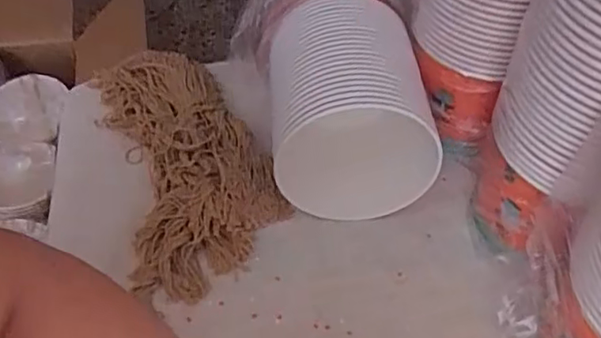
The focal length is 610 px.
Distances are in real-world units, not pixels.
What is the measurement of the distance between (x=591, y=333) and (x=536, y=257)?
0.092 meters

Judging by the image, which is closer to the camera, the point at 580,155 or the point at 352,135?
the point at 580,155

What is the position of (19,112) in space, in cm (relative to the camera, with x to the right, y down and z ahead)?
(-54.0, -10.9, 116.3)

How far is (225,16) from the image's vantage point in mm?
2223

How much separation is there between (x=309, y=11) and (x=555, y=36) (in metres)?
0.298

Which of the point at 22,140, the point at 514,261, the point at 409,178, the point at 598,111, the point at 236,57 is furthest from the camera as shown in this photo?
the point at 22,140

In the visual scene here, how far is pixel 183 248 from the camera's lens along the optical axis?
60.2cm

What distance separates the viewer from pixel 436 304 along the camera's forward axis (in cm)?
59.8

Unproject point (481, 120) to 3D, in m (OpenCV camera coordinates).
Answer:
(0.202, -0.054, 0.678)

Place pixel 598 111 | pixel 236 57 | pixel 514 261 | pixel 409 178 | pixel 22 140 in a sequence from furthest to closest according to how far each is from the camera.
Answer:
pixel 22 140 → pixel 236 57 → pixel 409 178 → pixel 514 261 → pixel 598 111

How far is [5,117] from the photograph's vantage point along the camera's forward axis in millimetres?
1171

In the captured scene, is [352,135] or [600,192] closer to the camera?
[600,192]

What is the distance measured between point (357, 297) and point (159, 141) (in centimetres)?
27.3

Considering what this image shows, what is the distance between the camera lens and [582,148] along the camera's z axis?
0.472 meters

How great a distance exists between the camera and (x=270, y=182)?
65.4 cm

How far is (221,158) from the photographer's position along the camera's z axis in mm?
652

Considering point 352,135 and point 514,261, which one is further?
point 352,135

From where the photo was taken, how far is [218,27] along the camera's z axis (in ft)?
7.382

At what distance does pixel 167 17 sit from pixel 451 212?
194.2 cm

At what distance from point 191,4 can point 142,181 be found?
5.656ft

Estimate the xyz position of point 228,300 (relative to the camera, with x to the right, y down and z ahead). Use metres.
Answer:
(-0.070, 0.128, 0.587)

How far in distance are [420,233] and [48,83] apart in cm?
87.0

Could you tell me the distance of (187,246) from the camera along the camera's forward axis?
60.3 centimetres
